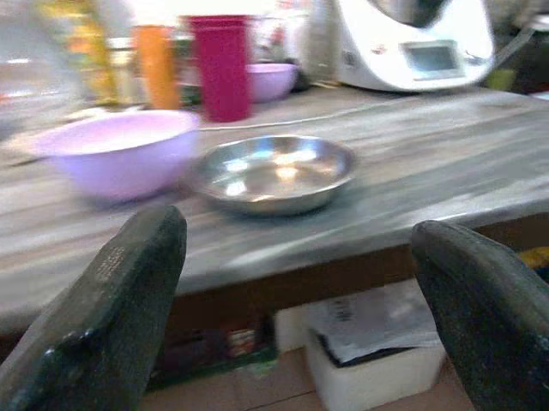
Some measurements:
Query: is point (141, 26) nearer to camera compared to point (58, 256)
Result: no
Query: What's the camera depth reading for point (467, 368)? Report lengths in centimetres. No need to be exact. Say it as you would aloud.
Result: eight centimetres
Query: please estimate depth for point (137, 198)
Report lengths in centimetres. No need to be exact. Say it as you would aloud.
Result: thirty-one centimetres
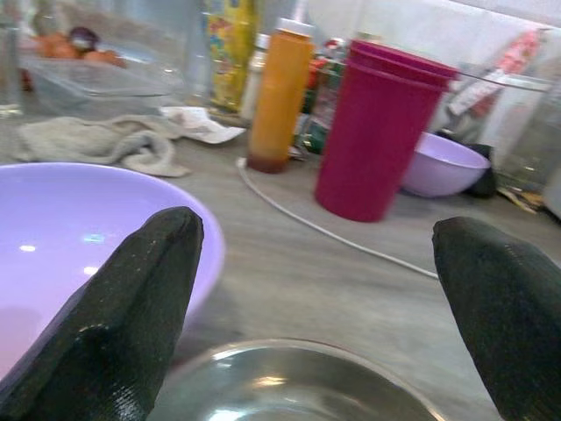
Query: is point (235, 341) nearer to camera compared to point (247, 394)
Result: no
Query: What's the camera depth reading for point (390, 205)? Report lengths in centimetres. No need to be exact. Say it as you would aloud.
Result: thirty-eight centimetres
Query: please estimate depth for point (359, 106)
Report lengths in centimetres. No need to be exact. Say it as you would aloud.
Result: thirty-two centimetres
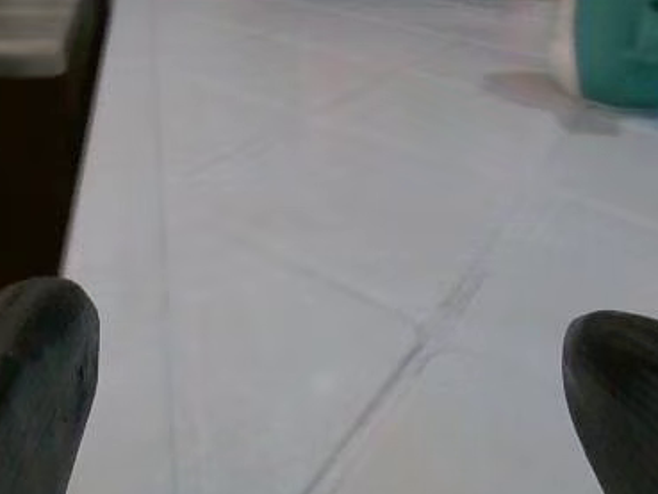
Query: is point (180, 93) nearer to camera compared to point (248, 248)
Result: no
Query: What's the camera depth reading for point (450, 166)? Report lengths in centimetres. No need to be exact. Say it as you would aloud.
Result: thirty centimetres
Query: please estimate depth for point (464, 107)
Report lengths in centimetres. No need to be exact. Say it as you would aloud.
Result: thirty-seven centimetres
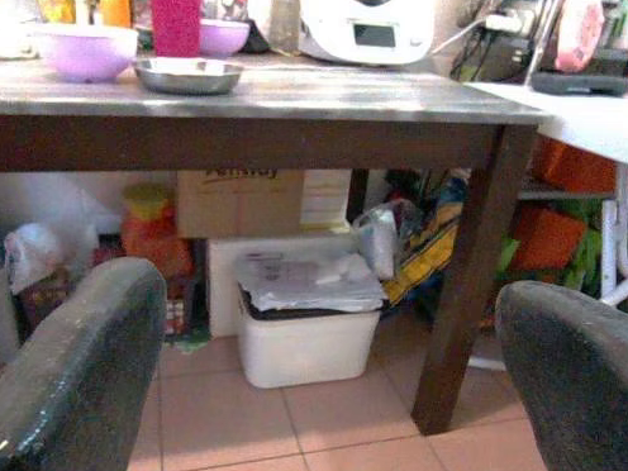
Query: is point (263, 469) nearer to camera compared to point (253, 271)
Result: yes
Query: What's the camera depth reading for point (119, 370)? Report lengths in centimetres. No need to be exact. Say it as you would aloud.
Result: seven centimetres
Query: please estimate depth for point (524, 146)
Report lengths in centimetres. No need to be exact. Say it as you would aloud.
Result: eighty-one centimetres
